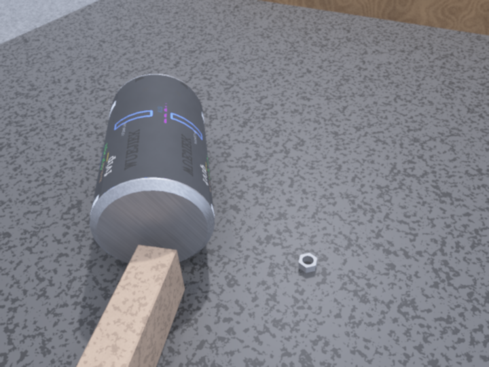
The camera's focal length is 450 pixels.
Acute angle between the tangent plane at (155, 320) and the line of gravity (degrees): 0°
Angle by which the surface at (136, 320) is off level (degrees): 0°
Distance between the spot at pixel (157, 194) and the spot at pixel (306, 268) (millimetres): 94 mm
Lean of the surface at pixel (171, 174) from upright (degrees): 65°
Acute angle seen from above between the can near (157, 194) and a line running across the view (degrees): 83°
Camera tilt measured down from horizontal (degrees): 40°
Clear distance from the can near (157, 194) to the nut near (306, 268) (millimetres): 52 mm
